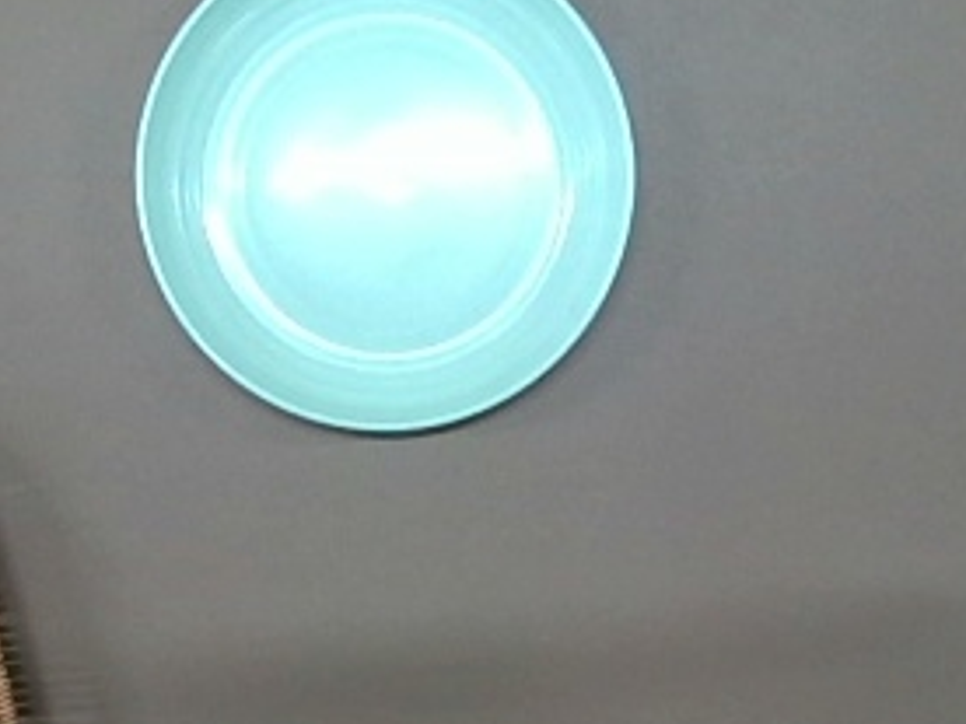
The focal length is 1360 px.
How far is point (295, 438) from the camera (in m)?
0.572
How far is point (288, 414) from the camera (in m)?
0.571
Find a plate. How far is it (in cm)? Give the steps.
Position in the image: (379, 138)
Edges: (138, 178), (631, 178)
Size in pixels = 631 − 138 = 493 px
Real size ≈ 19.6 cm
Depth = focal length × real size / size in pixels = 1360 × 19.6 / 493 = 54.1 cm
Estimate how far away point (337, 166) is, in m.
0.553
